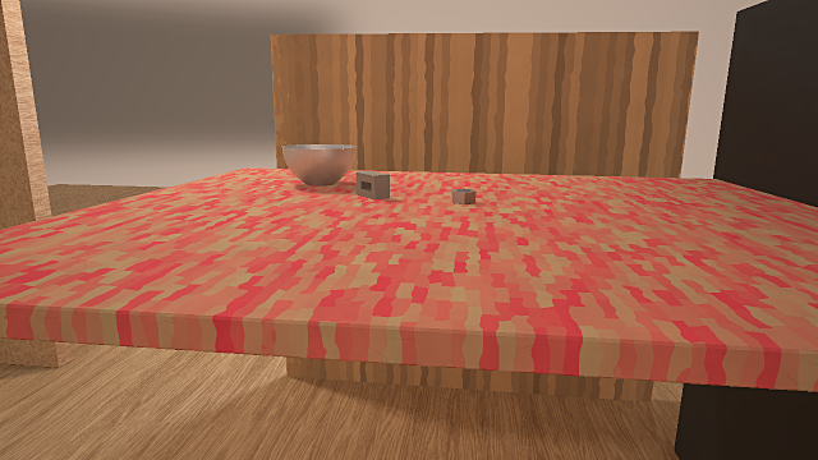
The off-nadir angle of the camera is 77 deg.
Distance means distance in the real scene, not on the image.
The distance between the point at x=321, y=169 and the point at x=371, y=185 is 0.128 m.
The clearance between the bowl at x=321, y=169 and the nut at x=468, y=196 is 0.252 m.
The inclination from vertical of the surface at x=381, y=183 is 0 deg.
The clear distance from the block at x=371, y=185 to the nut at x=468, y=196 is 0.110 m.
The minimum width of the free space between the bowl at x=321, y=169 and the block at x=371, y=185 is 0.088 m.
